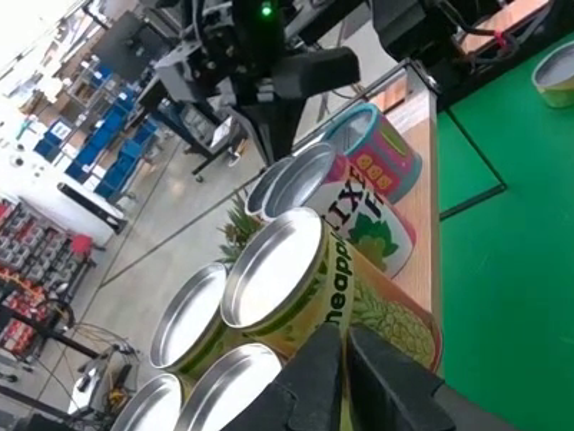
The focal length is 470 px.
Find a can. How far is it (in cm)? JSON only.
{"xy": [322, 185], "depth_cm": 28.1}
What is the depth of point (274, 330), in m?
0.200
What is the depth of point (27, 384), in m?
3.424
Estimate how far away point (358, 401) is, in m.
0.088
